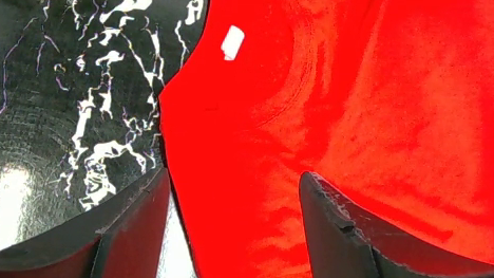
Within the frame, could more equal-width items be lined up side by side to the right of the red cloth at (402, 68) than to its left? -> no
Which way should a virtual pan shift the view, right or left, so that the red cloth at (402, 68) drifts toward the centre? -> right
